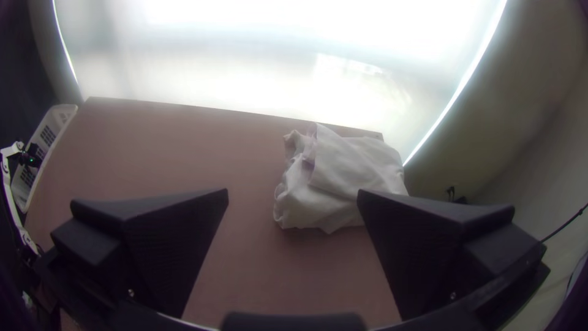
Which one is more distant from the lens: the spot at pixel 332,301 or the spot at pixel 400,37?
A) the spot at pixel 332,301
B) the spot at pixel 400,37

B) the spot at pixel 400,37

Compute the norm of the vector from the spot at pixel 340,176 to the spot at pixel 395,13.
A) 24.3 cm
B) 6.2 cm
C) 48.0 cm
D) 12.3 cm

C) 48.0 cm

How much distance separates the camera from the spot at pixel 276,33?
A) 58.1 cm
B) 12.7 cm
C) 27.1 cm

A) 58.1 cm

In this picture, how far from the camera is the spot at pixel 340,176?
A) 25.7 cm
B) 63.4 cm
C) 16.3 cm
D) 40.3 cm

D) 40.3 cm

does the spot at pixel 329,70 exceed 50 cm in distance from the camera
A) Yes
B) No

A) Yes

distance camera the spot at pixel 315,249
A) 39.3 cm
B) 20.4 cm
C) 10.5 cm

A) 39.3 cm

